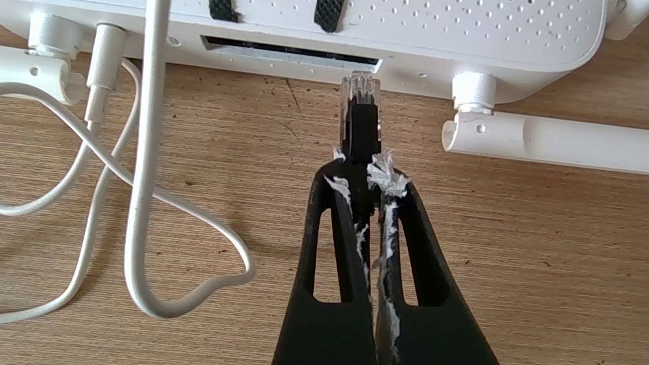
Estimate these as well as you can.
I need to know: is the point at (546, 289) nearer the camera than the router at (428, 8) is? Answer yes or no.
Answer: no
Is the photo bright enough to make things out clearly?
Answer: Yes, the scene is lit well enough to see the main objects clearly.
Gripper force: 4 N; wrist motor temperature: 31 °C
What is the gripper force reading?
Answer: The gripper force reading is 4 N.
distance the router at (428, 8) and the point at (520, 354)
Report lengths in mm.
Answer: 128 mm or so.
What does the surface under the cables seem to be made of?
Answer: It seems to be wood or a wood-look laminate.
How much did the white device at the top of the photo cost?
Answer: I can't tell its price from the photo.
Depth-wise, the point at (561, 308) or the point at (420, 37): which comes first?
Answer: That's the point at (420, 37).
